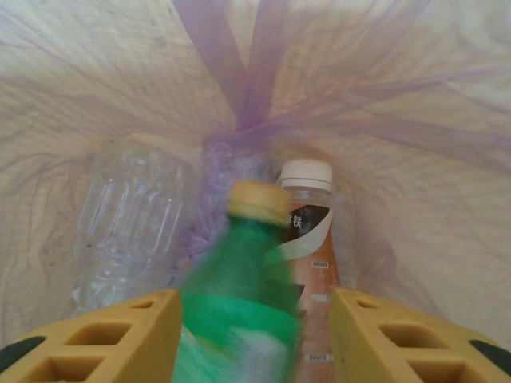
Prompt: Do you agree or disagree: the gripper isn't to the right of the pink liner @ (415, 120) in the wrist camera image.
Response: agree

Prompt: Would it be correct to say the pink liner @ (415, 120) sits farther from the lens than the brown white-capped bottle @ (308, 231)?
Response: no

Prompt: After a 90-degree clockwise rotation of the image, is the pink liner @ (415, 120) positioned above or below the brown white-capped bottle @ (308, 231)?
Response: below

